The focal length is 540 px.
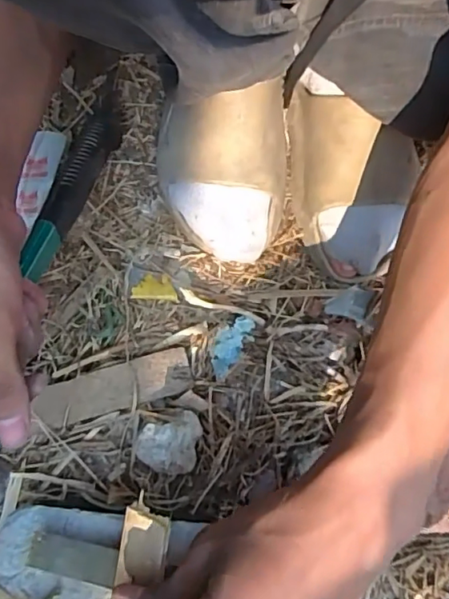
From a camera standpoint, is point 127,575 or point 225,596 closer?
point 225,596

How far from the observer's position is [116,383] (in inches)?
16.85

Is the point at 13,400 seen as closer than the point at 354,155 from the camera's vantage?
Yes

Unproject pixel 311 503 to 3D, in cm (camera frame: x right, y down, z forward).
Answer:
(3.9, 9.3, 26.0)

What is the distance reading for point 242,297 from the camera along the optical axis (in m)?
0.464

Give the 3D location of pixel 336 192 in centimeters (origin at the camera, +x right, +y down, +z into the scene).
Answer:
(8.6, -8.4, 41.9)

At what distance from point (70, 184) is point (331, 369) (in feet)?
0.808

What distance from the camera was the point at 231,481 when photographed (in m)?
0.404

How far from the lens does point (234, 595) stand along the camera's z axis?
242 mm

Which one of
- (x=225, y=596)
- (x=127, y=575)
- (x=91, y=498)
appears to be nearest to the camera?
(x=225, y=596)

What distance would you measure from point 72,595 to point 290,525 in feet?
0.546

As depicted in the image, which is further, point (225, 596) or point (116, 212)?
point (116, 212)

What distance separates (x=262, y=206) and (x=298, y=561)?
0.920ft

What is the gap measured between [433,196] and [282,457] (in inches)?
8.77

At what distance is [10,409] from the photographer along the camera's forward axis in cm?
27.4

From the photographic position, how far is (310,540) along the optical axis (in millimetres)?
253

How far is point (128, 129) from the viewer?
0.502m

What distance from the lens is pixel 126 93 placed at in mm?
511

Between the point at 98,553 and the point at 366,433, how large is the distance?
18.2 centimetres

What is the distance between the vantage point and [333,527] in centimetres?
25.4

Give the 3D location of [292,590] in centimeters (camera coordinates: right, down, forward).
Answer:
(2.9, 12.5, 24.6)

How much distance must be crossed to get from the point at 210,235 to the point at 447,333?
23.0cm

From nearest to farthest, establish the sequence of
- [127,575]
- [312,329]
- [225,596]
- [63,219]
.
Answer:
[225,596] → [127,575] → [63,219] → [312,329]
